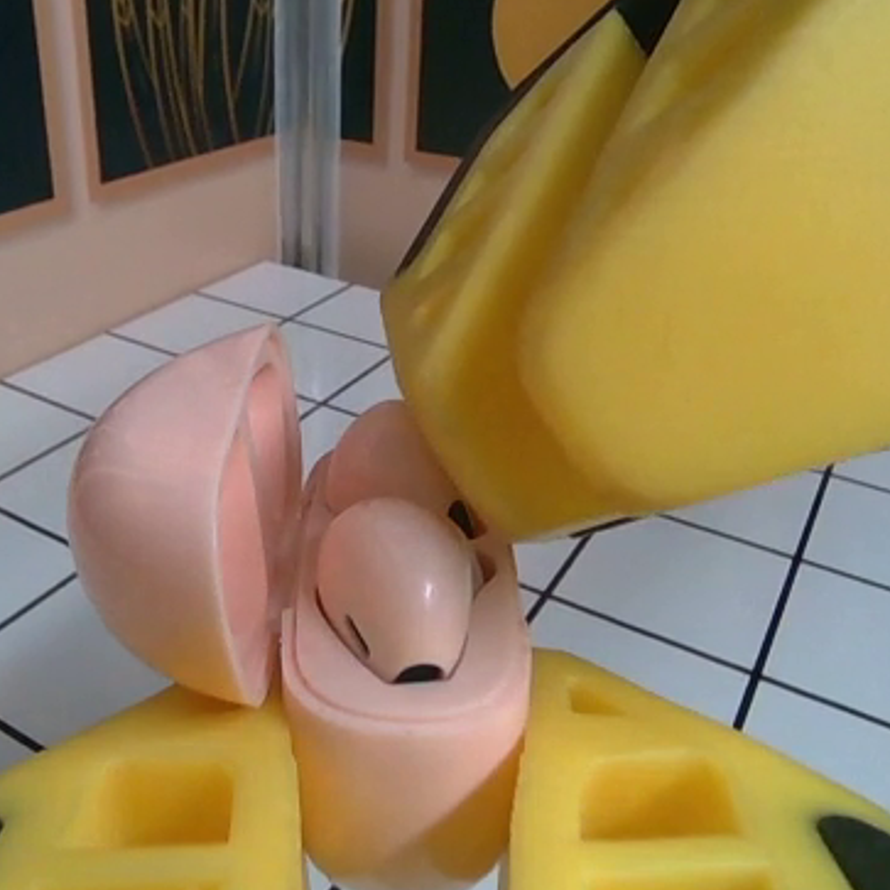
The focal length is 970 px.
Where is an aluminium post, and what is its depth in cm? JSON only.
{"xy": [312, 35], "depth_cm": 82.7}
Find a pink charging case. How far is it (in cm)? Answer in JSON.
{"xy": [405, 771], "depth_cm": 7.0}
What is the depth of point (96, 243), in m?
0.707
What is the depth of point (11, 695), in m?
0.403
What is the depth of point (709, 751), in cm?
7.0
